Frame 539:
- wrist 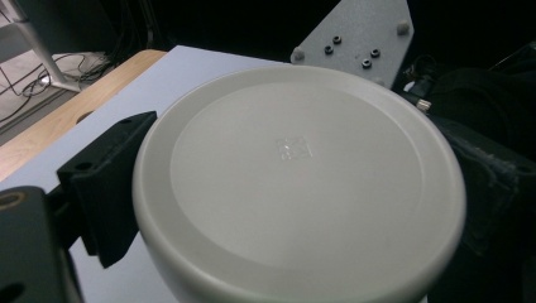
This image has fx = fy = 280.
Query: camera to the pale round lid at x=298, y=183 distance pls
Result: approximately 0.070 m
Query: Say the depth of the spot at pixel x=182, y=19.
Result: approximately 1.315 m
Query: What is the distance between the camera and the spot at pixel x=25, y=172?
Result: approximately 0.366 m
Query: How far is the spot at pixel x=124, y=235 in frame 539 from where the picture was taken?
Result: approximately 0.077 m
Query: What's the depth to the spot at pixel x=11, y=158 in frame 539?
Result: approximately 0.403 m
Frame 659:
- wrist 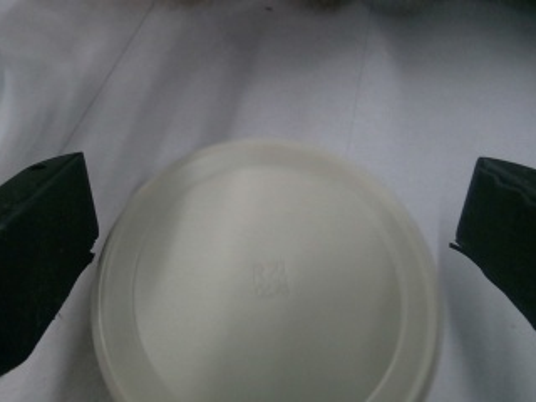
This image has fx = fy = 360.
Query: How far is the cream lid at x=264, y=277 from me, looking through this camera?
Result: approximately 0.107 m
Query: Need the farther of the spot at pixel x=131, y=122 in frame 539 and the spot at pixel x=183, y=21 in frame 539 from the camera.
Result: the spot at pixel x=183, y=21 in frame 539
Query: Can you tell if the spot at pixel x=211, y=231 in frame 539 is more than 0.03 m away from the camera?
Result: yes
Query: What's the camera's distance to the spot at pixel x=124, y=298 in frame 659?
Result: approximately 0.099 m
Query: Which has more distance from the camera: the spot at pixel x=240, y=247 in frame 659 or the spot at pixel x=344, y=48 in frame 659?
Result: the spot at pixel x=344, y=48 in frame 659
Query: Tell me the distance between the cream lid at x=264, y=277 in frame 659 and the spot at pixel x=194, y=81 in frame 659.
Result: approximately 0.080 m
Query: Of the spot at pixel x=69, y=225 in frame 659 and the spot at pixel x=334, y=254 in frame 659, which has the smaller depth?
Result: the spot at pixel x=69, y=225 in frame 659
